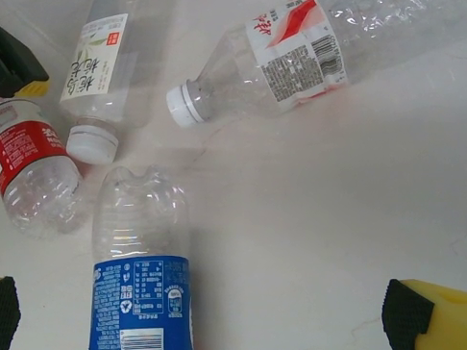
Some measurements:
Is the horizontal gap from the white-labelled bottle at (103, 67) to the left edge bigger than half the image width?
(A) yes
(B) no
B
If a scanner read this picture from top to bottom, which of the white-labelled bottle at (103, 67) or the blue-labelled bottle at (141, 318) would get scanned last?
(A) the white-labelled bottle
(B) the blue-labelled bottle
B
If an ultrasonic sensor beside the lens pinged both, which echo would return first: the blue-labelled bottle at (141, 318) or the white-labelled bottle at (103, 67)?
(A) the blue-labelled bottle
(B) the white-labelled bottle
A
